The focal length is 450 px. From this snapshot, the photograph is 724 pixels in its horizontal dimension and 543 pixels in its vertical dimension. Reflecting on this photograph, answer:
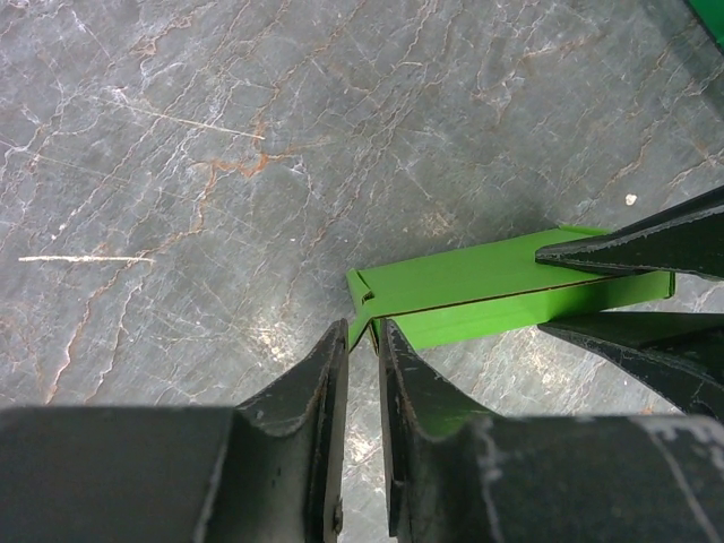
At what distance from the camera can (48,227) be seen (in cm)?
23.3

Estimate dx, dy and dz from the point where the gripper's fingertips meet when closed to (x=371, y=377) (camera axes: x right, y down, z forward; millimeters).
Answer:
(4, 40, 102)

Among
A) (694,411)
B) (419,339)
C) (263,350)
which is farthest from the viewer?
(263,350)

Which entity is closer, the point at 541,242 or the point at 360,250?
the point at 541,242

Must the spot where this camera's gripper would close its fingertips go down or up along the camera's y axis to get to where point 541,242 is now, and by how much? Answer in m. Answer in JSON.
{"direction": "up", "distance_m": 0.035}

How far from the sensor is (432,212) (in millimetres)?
250

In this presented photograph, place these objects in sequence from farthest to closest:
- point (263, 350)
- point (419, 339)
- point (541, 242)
point (263, 350), point (541, 242), point (419, 339)

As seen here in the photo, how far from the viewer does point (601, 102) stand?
0.841ft

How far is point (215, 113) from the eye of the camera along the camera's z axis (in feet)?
0.78

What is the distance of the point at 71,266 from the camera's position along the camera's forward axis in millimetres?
235

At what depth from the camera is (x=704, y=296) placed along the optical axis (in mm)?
268

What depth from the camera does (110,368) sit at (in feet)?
0.78

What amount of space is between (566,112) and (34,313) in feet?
1.03

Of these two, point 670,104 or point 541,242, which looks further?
point 670,104

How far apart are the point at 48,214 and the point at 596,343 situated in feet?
0.88

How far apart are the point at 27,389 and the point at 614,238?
0.953 ft

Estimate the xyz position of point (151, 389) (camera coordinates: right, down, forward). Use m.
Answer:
(-0.119, 0.064, 0.241)

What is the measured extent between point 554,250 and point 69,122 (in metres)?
0.25

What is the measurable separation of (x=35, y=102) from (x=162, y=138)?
0.07 m

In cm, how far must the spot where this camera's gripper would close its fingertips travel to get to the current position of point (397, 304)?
2.6

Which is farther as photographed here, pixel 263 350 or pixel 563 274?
pixel 263 350

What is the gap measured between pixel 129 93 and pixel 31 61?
5.1cm

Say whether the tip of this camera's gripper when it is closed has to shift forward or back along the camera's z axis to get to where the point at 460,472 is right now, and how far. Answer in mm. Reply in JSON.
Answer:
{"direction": "back", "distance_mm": 110}

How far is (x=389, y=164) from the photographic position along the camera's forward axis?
0.811 ft

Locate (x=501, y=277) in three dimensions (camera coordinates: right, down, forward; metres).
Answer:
(0.055, 0.002, 0.184)

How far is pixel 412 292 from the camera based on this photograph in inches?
7.27

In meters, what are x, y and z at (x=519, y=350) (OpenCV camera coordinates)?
(0.088, 0.045, 0.259)
